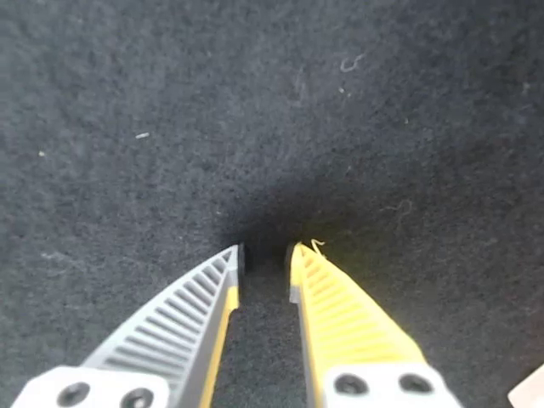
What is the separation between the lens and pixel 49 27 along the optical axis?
92mm

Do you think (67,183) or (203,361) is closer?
(203,361)

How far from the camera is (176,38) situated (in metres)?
0.093

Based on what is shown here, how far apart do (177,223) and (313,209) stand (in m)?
0.041

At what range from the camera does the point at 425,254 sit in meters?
0.120

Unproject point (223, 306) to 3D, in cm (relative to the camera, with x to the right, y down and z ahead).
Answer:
(-1.0, 2.8, 10.0)

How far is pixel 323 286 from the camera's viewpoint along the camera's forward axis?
0.104 metres

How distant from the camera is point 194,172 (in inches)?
4.26

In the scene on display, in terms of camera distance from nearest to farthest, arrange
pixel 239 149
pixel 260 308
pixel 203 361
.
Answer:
pixel 203 361
pixel 239 149
pixel 260 308

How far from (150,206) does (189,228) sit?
13 millimetres

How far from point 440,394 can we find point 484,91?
73mm

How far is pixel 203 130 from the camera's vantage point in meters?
0.103

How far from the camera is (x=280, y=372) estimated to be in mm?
145

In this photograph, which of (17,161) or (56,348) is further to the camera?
(56,348)

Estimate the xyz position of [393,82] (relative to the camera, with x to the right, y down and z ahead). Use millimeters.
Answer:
(33, -29, 97)

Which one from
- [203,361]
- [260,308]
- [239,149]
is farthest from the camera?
[260,308]

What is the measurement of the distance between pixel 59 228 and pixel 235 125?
6.2cm

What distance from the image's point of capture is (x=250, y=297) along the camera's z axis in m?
0.128

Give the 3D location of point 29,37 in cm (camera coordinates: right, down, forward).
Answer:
(-5.6, -3.9, 9.3)

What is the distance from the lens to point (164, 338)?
3.28 inches

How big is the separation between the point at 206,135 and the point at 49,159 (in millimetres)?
44

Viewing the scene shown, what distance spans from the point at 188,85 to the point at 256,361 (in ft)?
0.328
